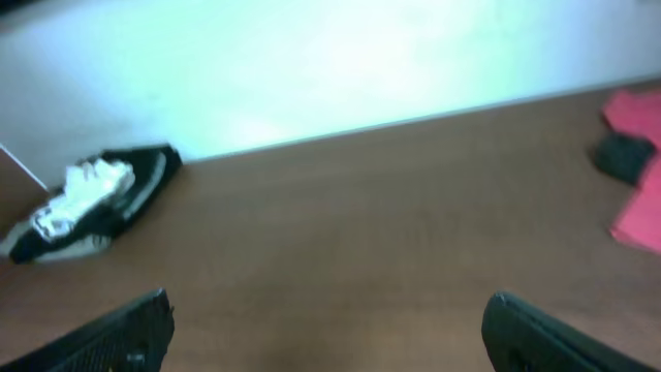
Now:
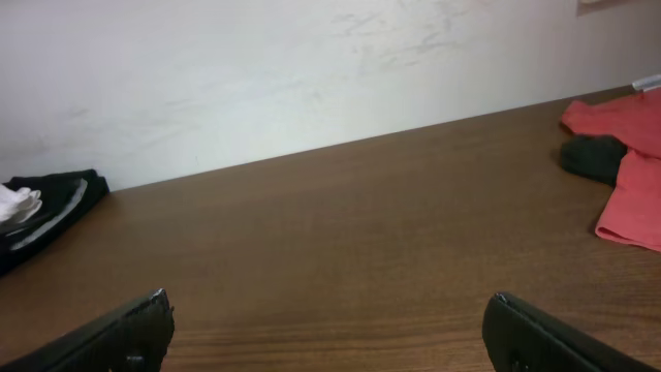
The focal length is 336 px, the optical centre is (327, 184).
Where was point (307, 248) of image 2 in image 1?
[361, 229]
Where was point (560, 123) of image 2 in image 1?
[602, 116]
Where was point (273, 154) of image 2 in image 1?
[324, 132]
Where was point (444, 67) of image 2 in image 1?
[490, 54]
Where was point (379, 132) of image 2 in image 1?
[423, 114]
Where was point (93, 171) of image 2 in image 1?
[169, 145]
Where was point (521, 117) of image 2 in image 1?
[563, 103]
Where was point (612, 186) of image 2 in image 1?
[635, 188]
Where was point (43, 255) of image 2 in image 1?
[143, 220]
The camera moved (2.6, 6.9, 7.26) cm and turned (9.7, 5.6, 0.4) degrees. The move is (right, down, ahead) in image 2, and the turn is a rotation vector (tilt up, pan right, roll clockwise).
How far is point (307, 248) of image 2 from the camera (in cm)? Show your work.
Match in image 1: (361, 229)
Lens distortion: small
Without the rotation = (361, 229) rotated by (-9.7, -5.6, -0.4) degrees = (329, 288)
Parallax in y = 288 - 248 = 40 px
Pixels from centre = 288 - 184 = 104 px
Depth = (focal length * move down - pixels from centre * move ahead) / parallax = (336 * 6.9 - 104 * 7.26) / 40 = (2318.4 - 755.04) / 40 = 1563.36 / 40 = 39.1 cm
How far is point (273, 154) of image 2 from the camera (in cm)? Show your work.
Match in image 1: (324, 132)
Lens distortion: small
Without the rotation = (324, 132) rotated by (-9.7, -5.6, -0.4) degrees = (291, 189)
Parallax in y = 189 - 154 = 35 px
Pixels from centre = 189 - 184 = 5 px
Depth = (focal length * move down - pixels from centre * move ahead) / parallax = (336 * 6.9 - 5 * 7.26) / 35 = (2318.4 - 36.3) / 35 = 2282.1 / 35 = 65.2 cm
